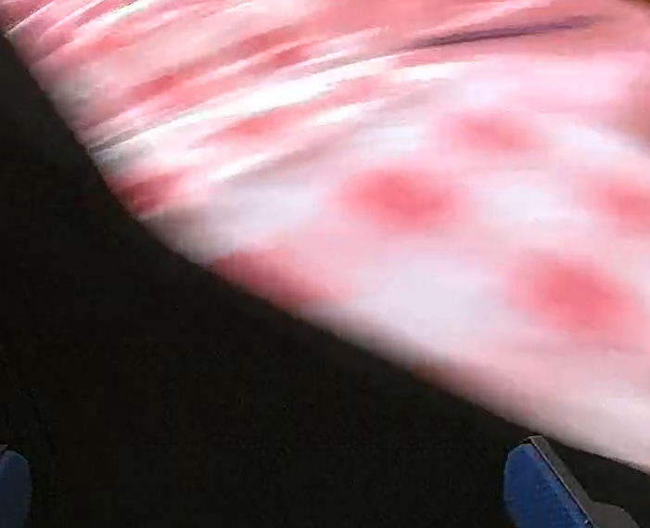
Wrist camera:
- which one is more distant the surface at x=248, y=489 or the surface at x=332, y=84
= surface at x=332, y=84
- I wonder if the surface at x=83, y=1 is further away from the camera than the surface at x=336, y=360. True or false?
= True
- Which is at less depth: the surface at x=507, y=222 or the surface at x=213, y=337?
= surface at x=213, y=337
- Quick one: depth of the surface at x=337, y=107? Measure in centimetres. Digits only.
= 39.2
